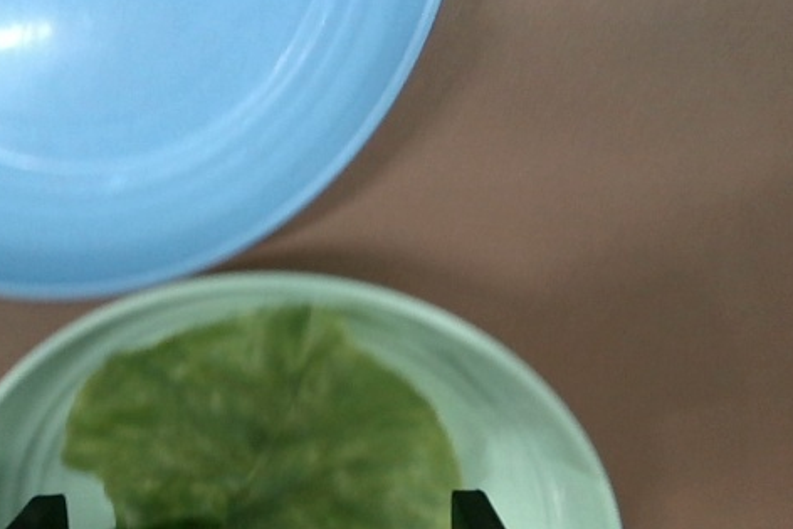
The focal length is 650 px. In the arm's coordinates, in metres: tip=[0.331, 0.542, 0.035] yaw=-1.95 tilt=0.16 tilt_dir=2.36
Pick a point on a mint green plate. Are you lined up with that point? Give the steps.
Mint green plate: at (523, 447)
Spot straight below the gripper: (273, 438)
Offset right in the picture ≈ 0.071 m
Offset up in the picture ≈ 0.002 m
Picture right, in the arm's axes = (cos(yaw), sin(yaw)) = (cos(-1.95), sin(-1.95)) = (-0.370, -0.929)
Picture up, in the arm's axes = (-sin(yaw), cos(yaw)) = (0.929, -0.370)
Move = offset right × picture right + offset up × picture up = 0.071 × (-0.370, -0.929) + 0.002 × (0.929, -0.370) = (-0.024, -0.067) m
New position = tip + move = (0.331, 0.542) + (-0.024, -0.067) = (0.307, 0.475) m
Length of the move = √((-0.024)² + (-0.067)²) = 0.071 m
Lined up (within 0.02 m)? 0.071 ≥ 0.02, so no
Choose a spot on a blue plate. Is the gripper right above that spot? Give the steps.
Blue plate: at (59, 78)
Spot straight below the gripper: (273, 438)
Offset right in the picture ≈ -0.055 m
Offset up in the picture ≈ 0.104 m
Picture right, in the arm's axes = (cos(yaw), sin(yaw)) = (cos(-1.95), sin(-1.95)) = (-0.370, -0.929)
Picture up, in the arm's axes = (-sin(yaw), cos(yaw)) = (0.929, -0.370)
Move = offset right × picture right + offset up × picture up = -0.055 × (-0.370, -0.929) + 0.104 × (0.929, -0.370) = (0.117, 0.013) m
New position = tip + move = (0.331, 0.542) + (0.117, 0.013) = (0.448, 0.555) m
Length of the move = √(0.117² + 0.013²) = 0.118 m
Lined up (within 0.02 m)? 0.118 ≥ 0.02, so no
